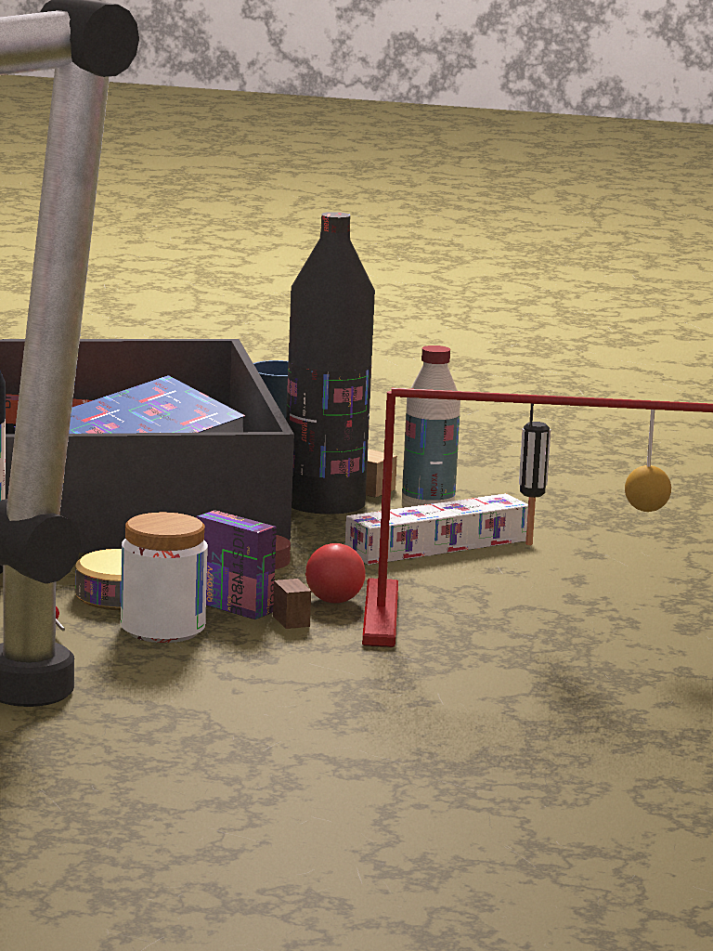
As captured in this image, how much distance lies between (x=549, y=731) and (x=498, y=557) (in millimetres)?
461

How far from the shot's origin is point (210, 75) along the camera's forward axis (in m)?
5.671

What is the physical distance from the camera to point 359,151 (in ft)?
16.283

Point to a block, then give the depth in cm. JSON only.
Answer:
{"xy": [291, 603], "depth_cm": 238.8}

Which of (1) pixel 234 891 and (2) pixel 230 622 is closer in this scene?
(1) pixel 234 891

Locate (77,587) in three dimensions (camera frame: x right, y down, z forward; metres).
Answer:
(-0.262, 0.105, 2.438)

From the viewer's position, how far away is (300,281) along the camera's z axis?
2.693 metres

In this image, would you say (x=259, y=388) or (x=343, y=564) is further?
(x=259, y=388)

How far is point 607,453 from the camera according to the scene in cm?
300.7

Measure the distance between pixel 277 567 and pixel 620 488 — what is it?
492mm

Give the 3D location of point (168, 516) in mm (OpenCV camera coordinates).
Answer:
(-171, 38, 2366)

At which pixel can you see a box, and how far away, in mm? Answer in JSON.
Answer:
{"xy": [439, 527], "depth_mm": 2614}

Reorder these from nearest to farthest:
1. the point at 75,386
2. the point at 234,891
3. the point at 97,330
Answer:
the point at 234,891 < the point at 75,386 < the point at 97,330

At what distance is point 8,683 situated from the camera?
217.6cm

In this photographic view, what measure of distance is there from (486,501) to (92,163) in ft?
2.379

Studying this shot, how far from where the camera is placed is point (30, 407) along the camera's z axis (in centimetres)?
213.5

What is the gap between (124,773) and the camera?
2.058m

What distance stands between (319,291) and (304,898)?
955 millimetres

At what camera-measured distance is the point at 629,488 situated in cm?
237.8
